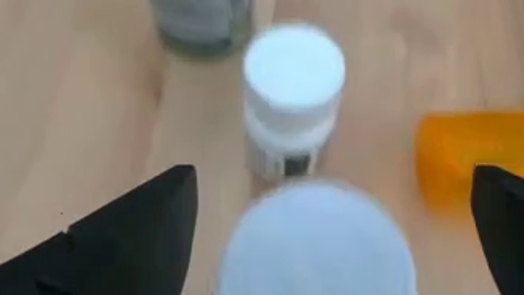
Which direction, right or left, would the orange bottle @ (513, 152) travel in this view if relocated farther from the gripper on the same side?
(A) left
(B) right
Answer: (B) right
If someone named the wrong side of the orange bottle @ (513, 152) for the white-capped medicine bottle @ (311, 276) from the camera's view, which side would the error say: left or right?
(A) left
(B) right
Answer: (B) right
